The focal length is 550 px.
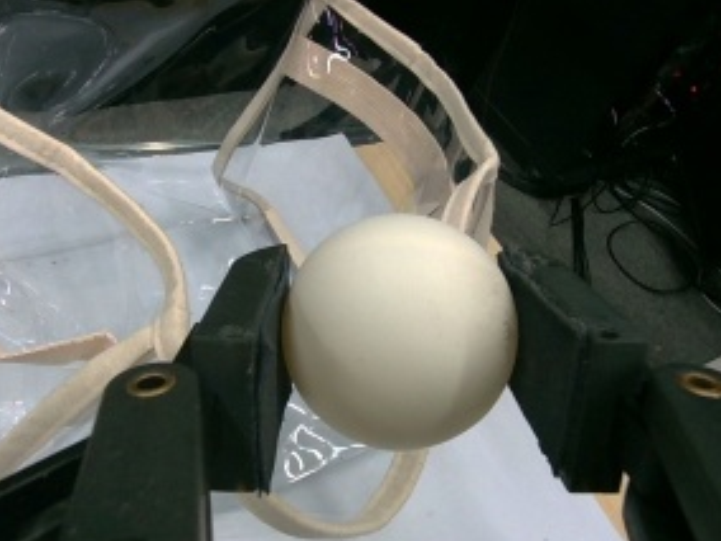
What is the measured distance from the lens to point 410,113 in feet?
0.996

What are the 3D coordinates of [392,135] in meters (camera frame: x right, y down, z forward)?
(0.018, -0.078, 0.320)

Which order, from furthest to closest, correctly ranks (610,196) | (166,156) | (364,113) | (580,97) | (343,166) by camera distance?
(610,196) > (580,97) > (343,166) > (166,156) > (364,113)

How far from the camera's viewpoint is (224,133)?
369 millimetres

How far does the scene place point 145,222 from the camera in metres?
0.176

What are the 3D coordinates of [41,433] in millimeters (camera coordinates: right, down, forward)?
(-99, 50, 169)

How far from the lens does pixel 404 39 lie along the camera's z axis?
290 millimetres

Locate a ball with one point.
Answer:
[399,331]

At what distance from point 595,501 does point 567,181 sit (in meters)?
1.364

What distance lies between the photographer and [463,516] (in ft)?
1.080

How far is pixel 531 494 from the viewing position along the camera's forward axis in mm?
350

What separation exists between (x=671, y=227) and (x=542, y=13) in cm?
74.2

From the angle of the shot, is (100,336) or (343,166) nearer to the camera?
(100,336)

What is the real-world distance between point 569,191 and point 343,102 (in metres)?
1.445

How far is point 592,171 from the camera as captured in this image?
1.621m

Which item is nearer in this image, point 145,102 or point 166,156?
point 145,102

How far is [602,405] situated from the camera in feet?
0.236

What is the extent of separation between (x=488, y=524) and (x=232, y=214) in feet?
0.895
